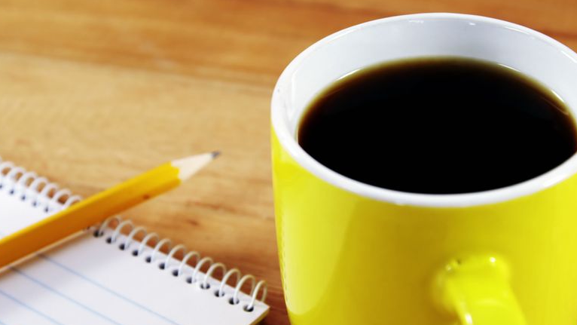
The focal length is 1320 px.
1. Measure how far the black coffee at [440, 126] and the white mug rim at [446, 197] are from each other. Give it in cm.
~5.9 cm
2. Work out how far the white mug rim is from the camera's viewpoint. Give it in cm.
~30.6 cm
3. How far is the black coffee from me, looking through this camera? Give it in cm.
~36.2 cm
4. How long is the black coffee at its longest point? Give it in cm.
~7.5 cm
